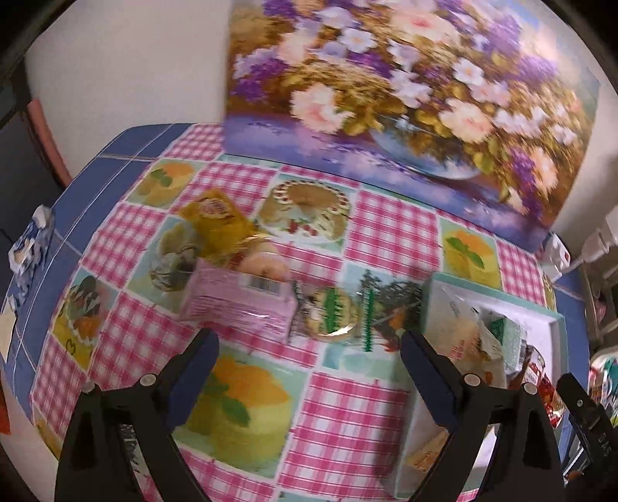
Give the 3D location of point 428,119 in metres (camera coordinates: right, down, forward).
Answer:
(0.160, -0.193, 0.240)

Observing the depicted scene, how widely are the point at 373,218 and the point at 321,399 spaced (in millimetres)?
227

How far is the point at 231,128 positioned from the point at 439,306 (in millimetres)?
386

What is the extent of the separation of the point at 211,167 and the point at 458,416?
412mm

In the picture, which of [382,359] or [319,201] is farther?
[319,201]

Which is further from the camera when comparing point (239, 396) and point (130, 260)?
point (130, 260)

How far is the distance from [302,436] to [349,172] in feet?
1.113

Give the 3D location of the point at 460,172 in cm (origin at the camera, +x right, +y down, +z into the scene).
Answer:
(22.0, -13.5, 27.1)

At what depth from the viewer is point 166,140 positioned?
0.397m

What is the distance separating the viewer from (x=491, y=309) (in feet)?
0.777

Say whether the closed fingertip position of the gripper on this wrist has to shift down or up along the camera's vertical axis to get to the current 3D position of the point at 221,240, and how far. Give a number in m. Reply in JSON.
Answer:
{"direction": "up", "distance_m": 0.060}

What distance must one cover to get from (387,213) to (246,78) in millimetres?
292

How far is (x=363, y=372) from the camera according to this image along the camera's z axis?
0.207 metres

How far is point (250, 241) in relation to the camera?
241 mm

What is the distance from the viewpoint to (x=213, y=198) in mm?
252

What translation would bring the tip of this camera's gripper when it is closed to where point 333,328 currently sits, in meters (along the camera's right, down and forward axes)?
(0.023, 0.022, 0.076)

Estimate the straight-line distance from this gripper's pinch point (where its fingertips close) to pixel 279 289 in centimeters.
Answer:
8.9

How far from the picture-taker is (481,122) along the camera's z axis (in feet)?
0.692

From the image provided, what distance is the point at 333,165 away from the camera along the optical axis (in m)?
0.331

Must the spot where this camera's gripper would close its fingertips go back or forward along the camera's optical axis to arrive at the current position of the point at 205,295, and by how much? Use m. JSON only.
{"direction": "forward", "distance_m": 0.053}

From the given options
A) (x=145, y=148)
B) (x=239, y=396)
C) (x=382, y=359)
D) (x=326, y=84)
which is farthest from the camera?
(x=145, y=148)

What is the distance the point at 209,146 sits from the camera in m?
0.377

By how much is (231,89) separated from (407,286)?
1.237 ft

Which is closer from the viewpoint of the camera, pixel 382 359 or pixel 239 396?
pixel 239 396

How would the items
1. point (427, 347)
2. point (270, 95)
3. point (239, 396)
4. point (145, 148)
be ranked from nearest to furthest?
point (427, 347), point (239, 396), point (270, 95), point (145, 148)

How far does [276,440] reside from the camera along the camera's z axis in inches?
6.69

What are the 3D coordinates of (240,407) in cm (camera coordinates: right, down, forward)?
(-6.2, 13.0, 18.4)
